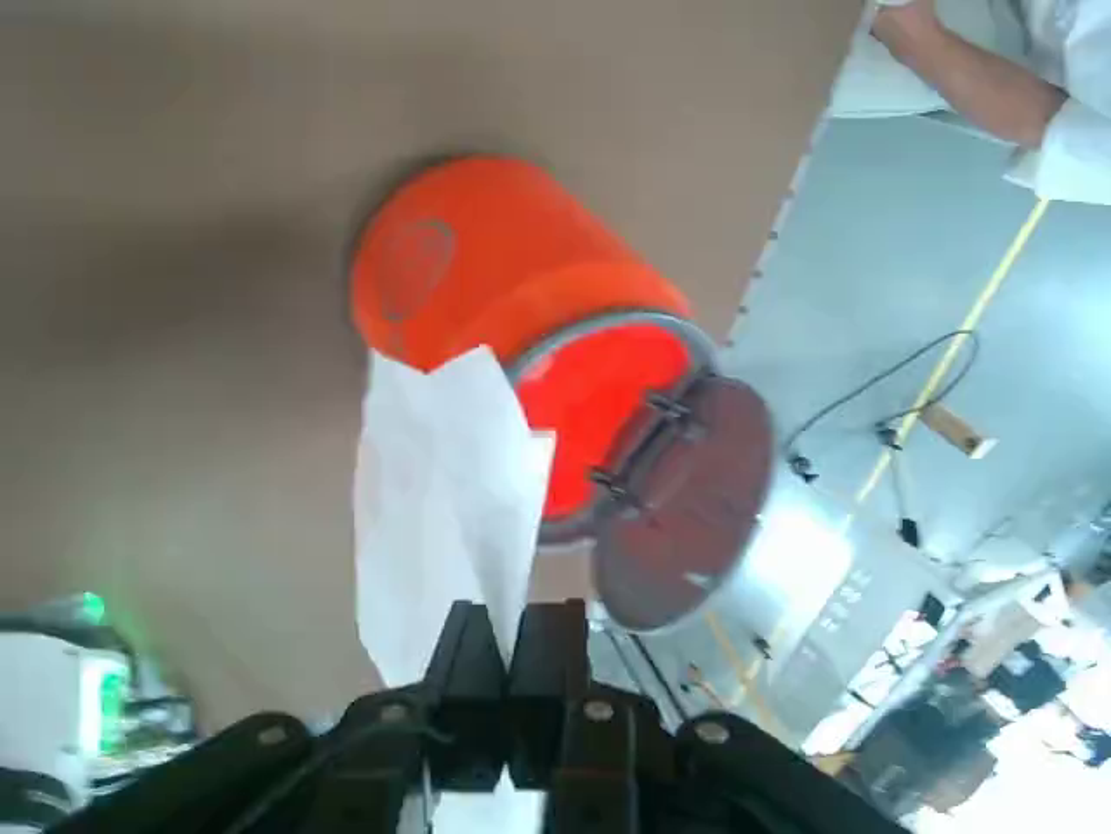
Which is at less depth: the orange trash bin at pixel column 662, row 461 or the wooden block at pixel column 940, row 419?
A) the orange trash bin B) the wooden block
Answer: A
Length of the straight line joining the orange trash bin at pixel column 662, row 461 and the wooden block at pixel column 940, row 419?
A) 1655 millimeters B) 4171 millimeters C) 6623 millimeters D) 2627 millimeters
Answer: D
